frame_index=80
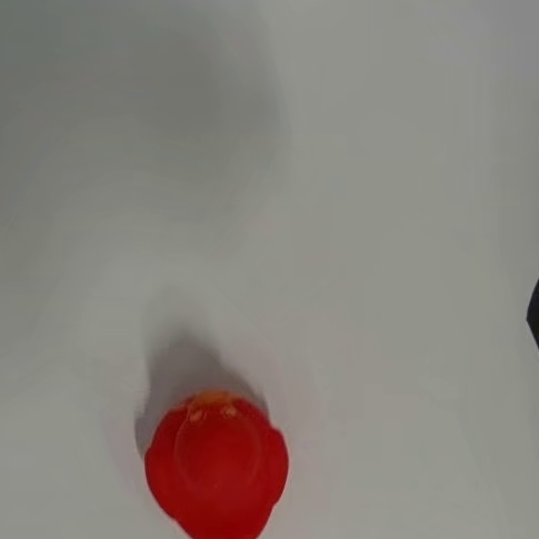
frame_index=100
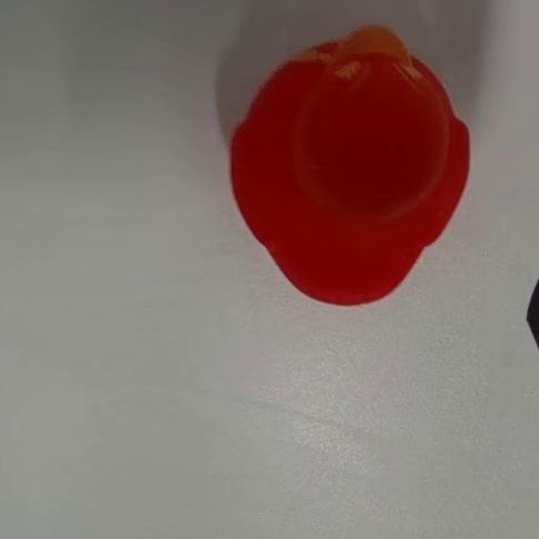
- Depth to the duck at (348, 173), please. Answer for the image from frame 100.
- As far as I can tell, the duck at (348, 173) is 0.118 meters from the camera.
